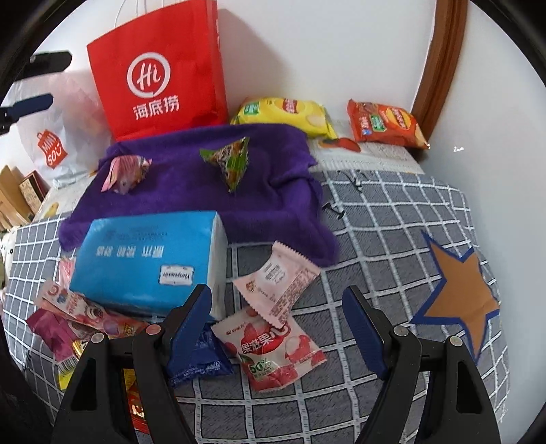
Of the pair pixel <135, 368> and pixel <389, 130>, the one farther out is pixel <389, 130>.
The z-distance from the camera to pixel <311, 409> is twelve centimetres.
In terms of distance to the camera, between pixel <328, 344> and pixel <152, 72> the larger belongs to pixel <152, 72>.
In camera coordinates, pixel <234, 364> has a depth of fifteen centimetres.
